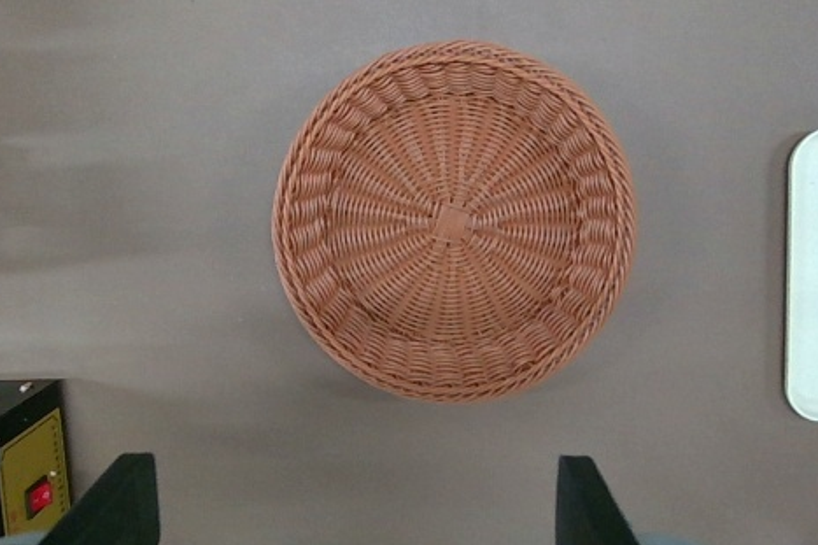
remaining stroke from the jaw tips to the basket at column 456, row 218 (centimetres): 43
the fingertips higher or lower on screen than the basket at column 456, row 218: lower
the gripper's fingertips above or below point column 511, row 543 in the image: above
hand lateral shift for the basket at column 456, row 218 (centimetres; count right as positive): +5
